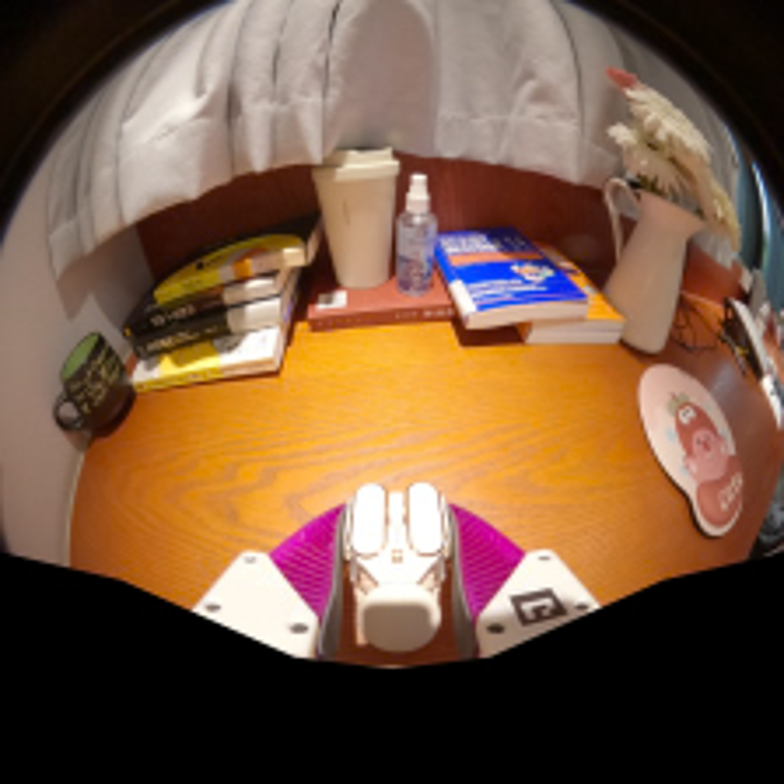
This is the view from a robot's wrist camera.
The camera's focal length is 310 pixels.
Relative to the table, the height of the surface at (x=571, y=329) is 2 centimetres.
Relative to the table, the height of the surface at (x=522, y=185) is 14 centimetres.
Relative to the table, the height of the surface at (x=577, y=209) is 12 centimetres.
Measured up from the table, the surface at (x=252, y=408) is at 0 centimetres.
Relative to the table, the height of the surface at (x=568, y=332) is 2 centimetres.
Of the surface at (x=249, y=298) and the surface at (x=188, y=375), the surface at (x=188, y=375) is lower.
